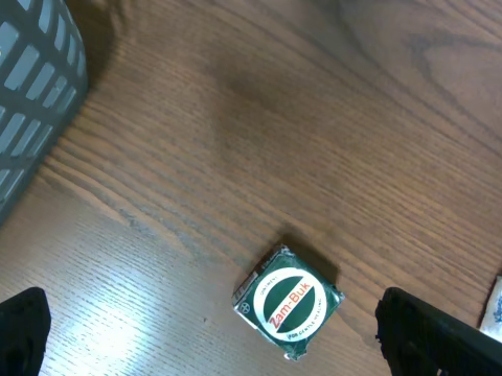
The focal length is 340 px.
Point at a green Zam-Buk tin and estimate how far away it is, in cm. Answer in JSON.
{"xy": [286, 298], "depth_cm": 26.1}
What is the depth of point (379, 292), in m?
0.288
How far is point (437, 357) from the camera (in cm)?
6.8
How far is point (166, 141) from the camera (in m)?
0.287
